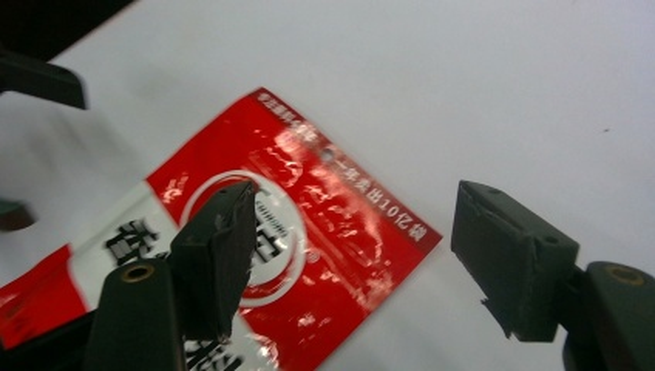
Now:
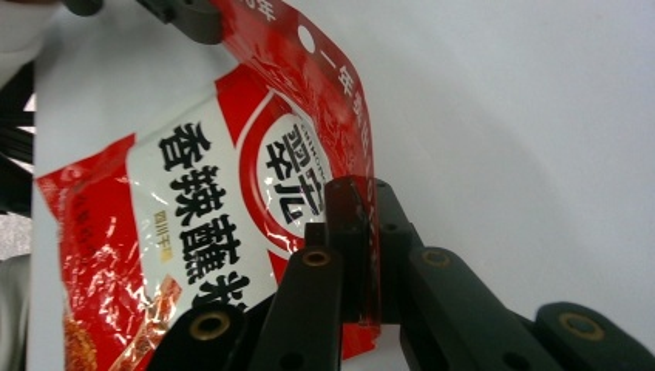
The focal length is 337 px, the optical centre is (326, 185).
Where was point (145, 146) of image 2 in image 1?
[88, 251]
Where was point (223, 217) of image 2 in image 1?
hidden
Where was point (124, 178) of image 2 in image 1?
[70, 287]
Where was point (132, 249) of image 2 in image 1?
hidden
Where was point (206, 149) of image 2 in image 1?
[155, 239]
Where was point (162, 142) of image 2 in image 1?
[108, 243]
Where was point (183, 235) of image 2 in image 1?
hidden
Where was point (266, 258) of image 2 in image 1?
hidden
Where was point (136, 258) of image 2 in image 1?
hidden
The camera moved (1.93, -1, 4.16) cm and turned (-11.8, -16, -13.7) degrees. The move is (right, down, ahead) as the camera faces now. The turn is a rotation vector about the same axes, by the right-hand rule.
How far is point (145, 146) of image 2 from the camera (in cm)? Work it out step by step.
In image 1: (88, 251)
Lens distortion: small
Without the rotation = (88, 251) rotated by (11.8, 16, 13.7) degrees = (209, 137)
Parallax in x = 209 - 145 = 64 px
Pixels from centre = 209 - 326 = -117 px
Depth = (focal length * move right - pixels from centre * move ahead) / parallax = (337 * 1.93 - (-117) * 4.16) / 64 = (650.41 - (-486.72)) / 64 = 1137.13 / 64 = 17.8 cm
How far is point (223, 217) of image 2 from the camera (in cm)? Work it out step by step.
In image 1: hidden, so can't triangulate
Estimated depth ~ 15.5 cm
